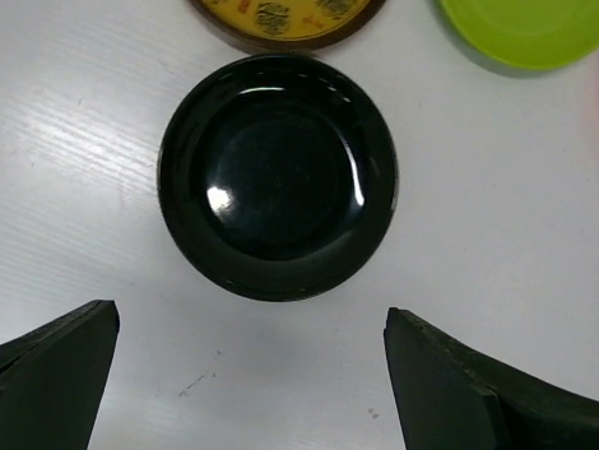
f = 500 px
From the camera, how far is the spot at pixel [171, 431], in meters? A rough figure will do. Roughly 0.31 meters from the viewpoint.
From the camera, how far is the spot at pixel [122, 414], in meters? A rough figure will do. Roughly 0.31 meters from the viewpoint.
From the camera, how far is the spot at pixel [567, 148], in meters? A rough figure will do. Roughly 0.37 meters from the viewpoint.
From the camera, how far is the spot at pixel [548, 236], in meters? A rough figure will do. Roughly 0.37 meters from the viewpoint.
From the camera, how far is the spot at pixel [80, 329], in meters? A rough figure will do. Roughly 0.12 meters from the viewpoint.
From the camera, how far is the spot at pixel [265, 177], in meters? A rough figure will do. Roughly 0.32 meters from the viewpoint.
